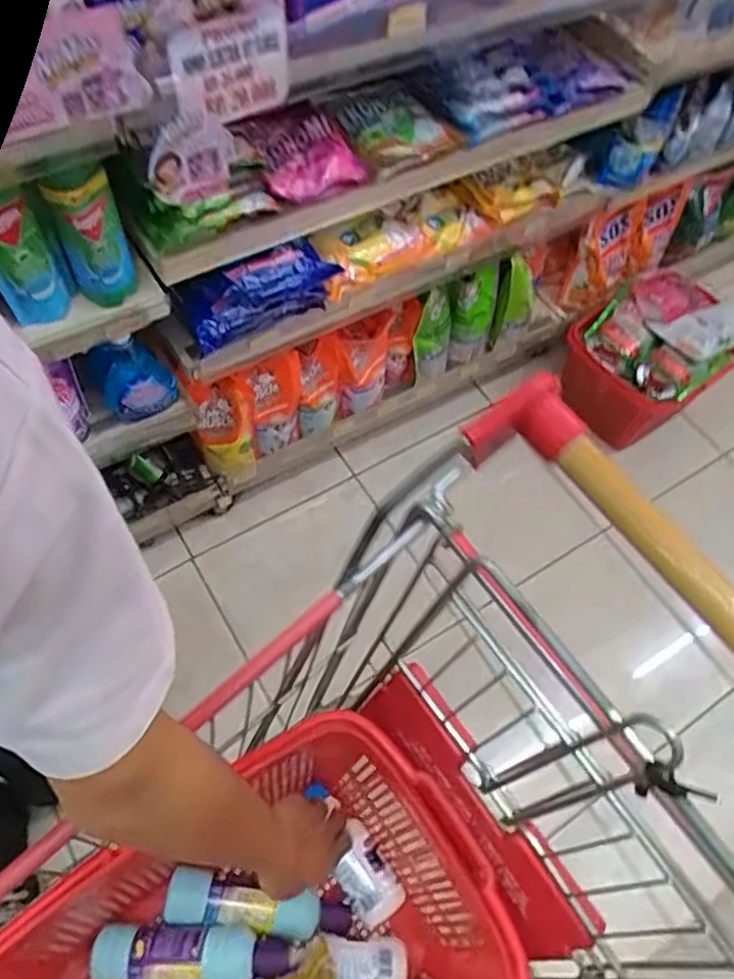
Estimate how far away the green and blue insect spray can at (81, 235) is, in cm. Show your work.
Edges: (68, 168), (115, 306)
Real size ~ 18.4 cm
Apparent size = sqrt((115 - 68)**2 + (306 - 168)**2) = 146 px
Focal length ~ 670 px
Distance from the camera = focal length * real size / apparent size = 670 * 18.4 / 146 = 84.4 cm
